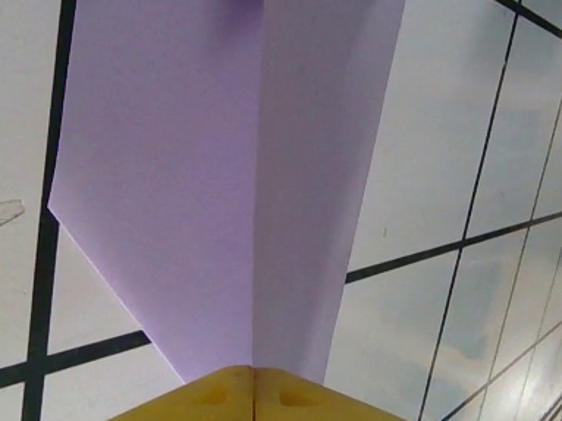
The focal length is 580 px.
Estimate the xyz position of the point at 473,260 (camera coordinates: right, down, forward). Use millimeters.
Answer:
(88, 23, 277)

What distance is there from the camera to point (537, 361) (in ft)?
1.524

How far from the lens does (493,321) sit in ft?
1.092

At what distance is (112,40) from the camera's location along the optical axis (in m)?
0.091

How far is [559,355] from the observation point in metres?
0.533

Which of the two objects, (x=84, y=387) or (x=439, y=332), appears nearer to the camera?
(x=84, y=387)

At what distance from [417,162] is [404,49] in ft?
0.143

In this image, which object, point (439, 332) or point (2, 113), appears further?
point (439, 332)

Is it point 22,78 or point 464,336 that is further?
point 464,336

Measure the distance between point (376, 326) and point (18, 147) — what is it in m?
0.154

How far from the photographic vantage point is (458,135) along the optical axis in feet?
0.734

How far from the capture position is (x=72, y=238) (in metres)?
0.101

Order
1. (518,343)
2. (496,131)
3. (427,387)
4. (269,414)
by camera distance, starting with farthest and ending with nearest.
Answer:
(518,343) > (427,387) > (496,131) > (269,414)

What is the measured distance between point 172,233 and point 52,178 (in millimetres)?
23

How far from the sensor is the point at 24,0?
8.2 cm

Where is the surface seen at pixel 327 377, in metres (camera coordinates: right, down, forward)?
(0.015, 0.054, 0.194)

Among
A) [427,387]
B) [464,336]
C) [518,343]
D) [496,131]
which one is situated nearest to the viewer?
[496,131]

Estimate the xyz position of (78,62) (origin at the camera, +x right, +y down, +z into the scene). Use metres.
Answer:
(-0.033, -0.024, 0.091)

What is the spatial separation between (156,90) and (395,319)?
15.7 cm

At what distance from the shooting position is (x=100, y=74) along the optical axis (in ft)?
0.301

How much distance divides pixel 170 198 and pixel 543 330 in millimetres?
416

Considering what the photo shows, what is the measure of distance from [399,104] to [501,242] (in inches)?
6.02

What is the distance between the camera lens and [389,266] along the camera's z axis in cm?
20.7
